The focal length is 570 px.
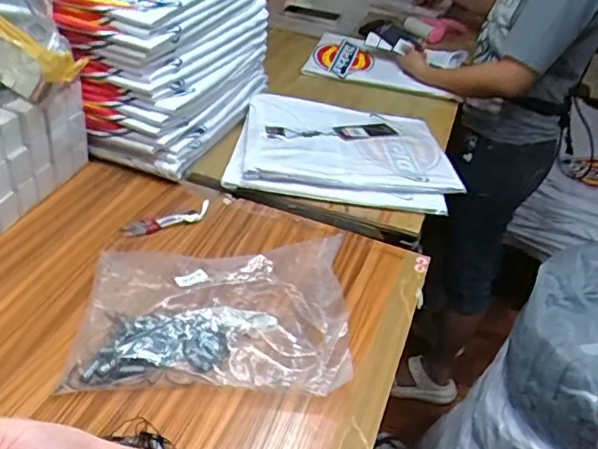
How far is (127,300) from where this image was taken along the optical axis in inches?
25.38

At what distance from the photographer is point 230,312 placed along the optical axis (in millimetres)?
626

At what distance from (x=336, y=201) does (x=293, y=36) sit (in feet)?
2.682

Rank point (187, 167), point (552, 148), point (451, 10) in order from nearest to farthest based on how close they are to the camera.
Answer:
point (187, 167) → point (552, 148) → point (451, 10)

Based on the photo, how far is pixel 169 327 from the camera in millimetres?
568

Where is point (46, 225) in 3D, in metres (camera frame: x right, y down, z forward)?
(-0.335, 0.002, 0.763)

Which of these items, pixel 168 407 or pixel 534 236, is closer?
pixel 168 407

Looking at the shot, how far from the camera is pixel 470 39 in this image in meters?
1.567

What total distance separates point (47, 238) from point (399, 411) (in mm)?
1222

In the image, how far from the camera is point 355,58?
4.381ft

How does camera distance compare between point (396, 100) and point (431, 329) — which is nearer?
point (396, 100)

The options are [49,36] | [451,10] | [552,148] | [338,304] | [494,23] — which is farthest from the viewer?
[451,10]

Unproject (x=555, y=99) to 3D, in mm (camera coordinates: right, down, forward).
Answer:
(532, -260, 1192)

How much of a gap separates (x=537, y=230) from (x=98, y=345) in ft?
4.672

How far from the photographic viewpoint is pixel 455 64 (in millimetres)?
1403

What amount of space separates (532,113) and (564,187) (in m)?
0.465

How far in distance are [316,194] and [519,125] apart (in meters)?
0.614

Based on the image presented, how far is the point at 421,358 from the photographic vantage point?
1.725 meters

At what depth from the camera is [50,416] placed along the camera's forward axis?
52.1 centimetres

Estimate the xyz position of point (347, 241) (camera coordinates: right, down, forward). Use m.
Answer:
(0.067, 0.024, 0.800)

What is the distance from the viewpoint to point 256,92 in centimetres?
103.4

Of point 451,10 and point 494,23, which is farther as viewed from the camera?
point 451,10

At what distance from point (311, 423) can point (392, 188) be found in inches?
15.76
